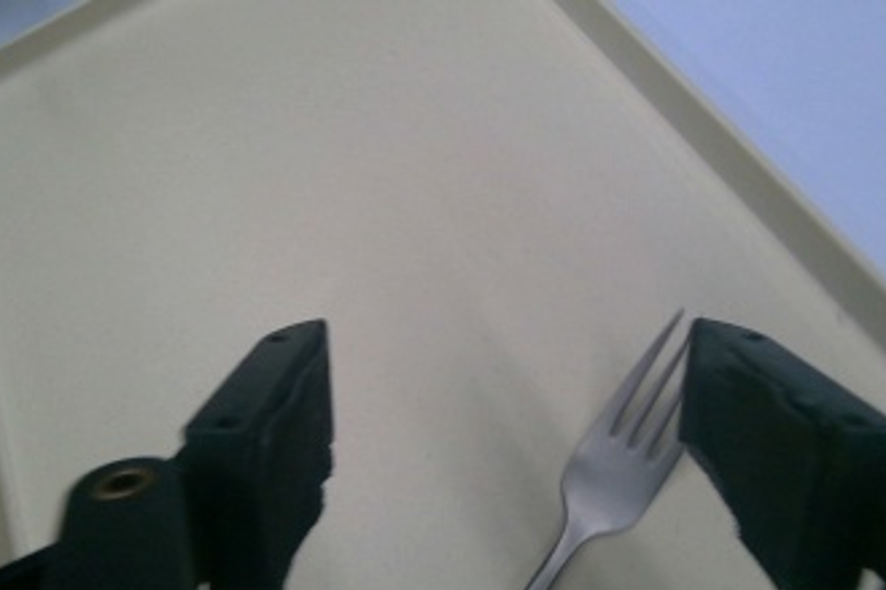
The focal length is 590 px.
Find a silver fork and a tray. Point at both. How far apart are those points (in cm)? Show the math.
Silver fork: pixel (628, 453), depth: about 16.6 cm
Tray: pixel (440, 173), depth: about 21.0 cm
Gap in the image plane: about 10.6 cm
Depth gap = 21.0 - 16.6 = 4.4 cm
Total distance = sqrt(gap in the image plane^2 + depth gap^2) = sqrt(10.6^2 + 4.4^2) = 11.5 cm
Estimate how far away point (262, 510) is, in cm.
6.7
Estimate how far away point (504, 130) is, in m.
0.212
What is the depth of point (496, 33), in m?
0.229
